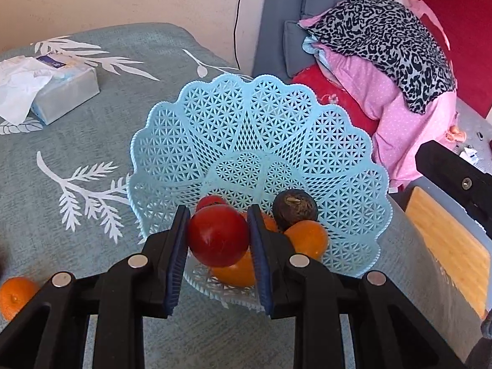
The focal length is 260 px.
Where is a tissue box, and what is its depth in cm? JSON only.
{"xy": [62, 92], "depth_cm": 26.4}
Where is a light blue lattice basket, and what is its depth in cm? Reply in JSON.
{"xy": [305, 138], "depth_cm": 26.1}
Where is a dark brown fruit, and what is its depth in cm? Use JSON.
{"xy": [295, 204], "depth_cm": 20.0}
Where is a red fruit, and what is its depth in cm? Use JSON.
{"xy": [219, 237], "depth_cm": 10.0}
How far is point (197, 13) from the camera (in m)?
1.157
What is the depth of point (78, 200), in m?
0.204
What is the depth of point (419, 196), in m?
0.842
